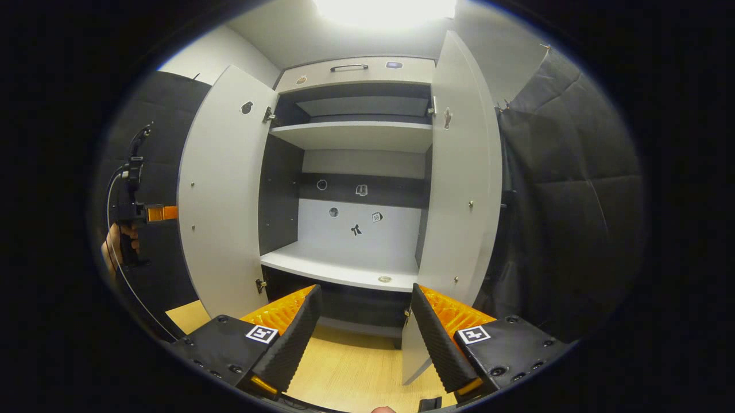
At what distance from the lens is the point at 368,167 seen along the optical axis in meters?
0.710

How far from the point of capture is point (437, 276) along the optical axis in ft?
0.874

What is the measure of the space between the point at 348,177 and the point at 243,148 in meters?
0.431

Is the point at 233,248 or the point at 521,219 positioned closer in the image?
the point at 233,248

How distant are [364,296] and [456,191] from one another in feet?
2.038

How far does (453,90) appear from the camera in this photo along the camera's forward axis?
20.3 cm

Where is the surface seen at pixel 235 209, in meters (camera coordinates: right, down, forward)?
(-0.332, -0.006, 0.371)

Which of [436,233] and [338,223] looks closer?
[436,233]

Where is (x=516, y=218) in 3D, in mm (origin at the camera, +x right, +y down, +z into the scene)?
(833, 48, 793)

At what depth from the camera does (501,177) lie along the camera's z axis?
0.427 ft

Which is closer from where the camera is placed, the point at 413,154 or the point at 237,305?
the point at 237,305

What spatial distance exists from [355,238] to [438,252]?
492 mm

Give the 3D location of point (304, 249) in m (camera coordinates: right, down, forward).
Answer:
(-0.245, 0.166, 0.656)

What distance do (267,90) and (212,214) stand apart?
0.412m

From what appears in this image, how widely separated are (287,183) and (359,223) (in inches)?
13.17

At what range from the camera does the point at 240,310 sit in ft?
1.164

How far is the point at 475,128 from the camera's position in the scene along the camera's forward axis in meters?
0.155

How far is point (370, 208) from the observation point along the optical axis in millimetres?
729

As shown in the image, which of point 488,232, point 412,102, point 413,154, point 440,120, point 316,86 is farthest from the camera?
point 413,154

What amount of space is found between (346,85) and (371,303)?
844 millimetres

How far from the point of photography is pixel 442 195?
303 mm

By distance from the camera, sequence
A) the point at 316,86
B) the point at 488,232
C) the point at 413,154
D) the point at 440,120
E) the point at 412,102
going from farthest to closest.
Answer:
the point at 413,154 → the point at 412,102 → the point at 316,86 → the point at 440,120 → the point at 488,232

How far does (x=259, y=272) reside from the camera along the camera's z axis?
0.468m
